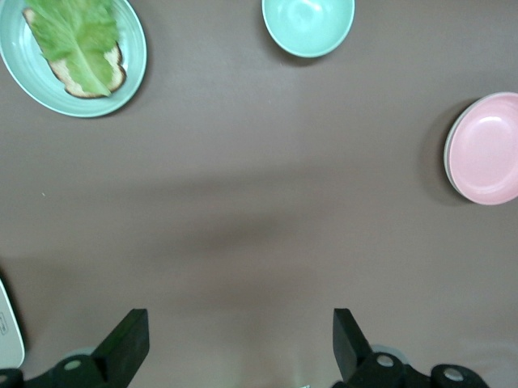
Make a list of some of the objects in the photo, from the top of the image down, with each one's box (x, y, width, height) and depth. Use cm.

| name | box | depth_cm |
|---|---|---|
| teal plate | [0, 0, 147, 117] | 45.5 |
| teal plate | [262, 0, 93, 57] | 48.6 |
| green lettuce leaf | [26, 0, 93, 95] | 43.6 |
| bread slice | [23, 8, 103, 91] | 45.9 |
| pink plate | [444, 92, 74, 113] | 57.3 |

